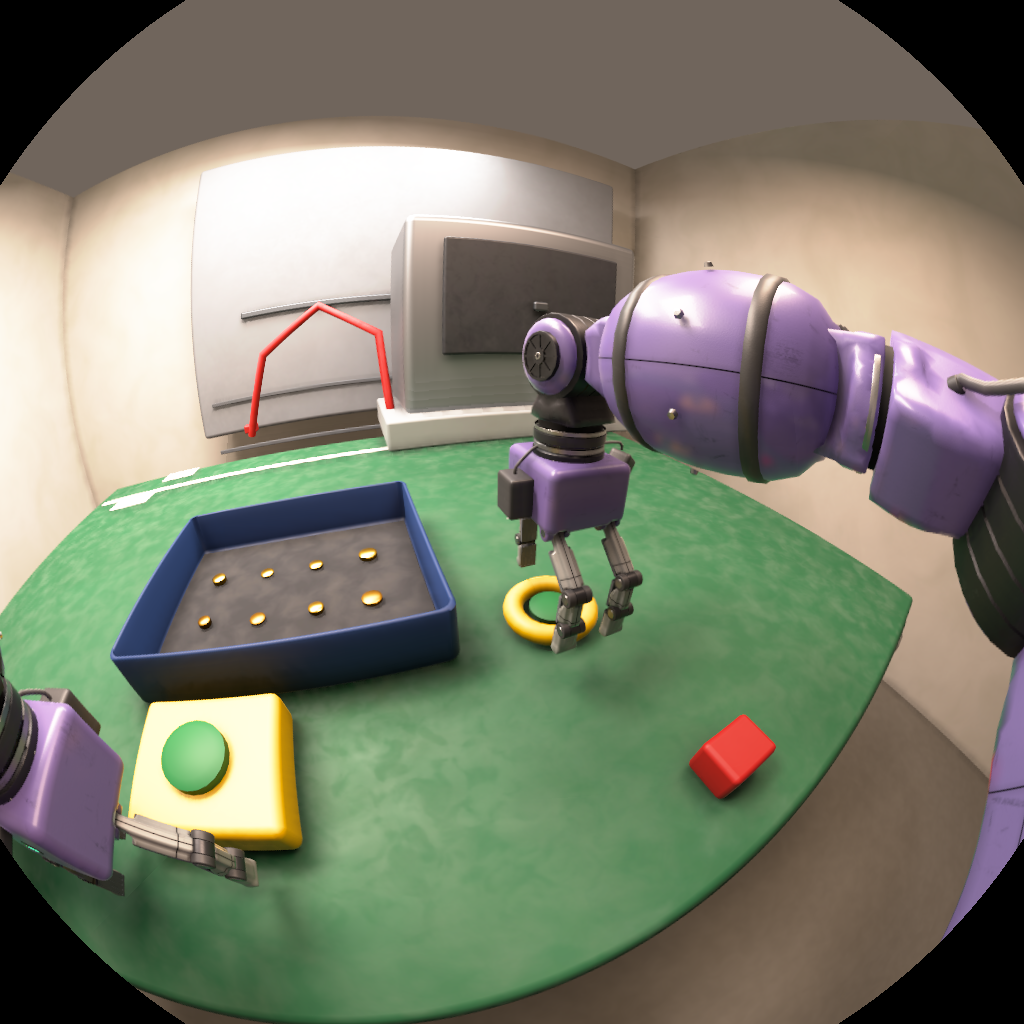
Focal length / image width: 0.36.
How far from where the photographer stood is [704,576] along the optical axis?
0.50 metres

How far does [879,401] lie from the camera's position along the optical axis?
0.09 m

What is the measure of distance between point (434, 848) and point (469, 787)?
0.201 ft

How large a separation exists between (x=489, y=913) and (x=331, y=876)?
11.5 centimetres

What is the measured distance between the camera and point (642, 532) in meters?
0.61

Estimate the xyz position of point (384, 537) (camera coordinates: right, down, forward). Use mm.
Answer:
(-203, 41, 559)

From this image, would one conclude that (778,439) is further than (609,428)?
No

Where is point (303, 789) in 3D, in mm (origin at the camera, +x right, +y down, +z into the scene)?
(-173, 230, 207)

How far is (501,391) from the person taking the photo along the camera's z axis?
3.611 ft

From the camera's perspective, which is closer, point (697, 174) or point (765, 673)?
point (765, 673)

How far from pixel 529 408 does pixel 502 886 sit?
112.7 cm

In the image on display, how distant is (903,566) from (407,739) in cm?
176.5

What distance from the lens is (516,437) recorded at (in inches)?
43.88

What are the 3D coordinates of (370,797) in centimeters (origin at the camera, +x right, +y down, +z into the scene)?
(-11.3, 22.8, 21.4)

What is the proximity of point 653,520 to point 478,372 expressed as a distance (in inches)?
27.16

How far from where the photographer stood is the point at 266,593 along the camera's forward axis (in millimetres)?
413

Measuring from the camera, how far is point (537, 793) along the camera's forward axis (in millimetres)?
231

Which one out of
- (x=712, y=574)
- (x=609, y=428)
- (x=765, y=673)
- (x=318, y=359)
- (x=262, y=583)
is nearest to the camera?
(x=765, y=673)

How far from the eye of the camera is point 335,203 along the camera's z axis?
1029mm

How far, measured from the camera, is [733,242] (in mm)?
1270

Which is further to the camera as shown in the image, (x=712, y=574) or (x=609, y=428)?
(x=609, y=428)

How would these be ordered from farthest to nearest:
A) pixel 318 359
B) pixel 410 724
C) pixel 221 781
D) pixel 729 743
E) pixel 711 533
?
1. pixel 318 359
2. pixel 711 533
3. pixel 410 724
4. pixel 729 743
5. pixel 221 781

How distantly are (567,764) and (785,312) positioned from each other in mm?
341
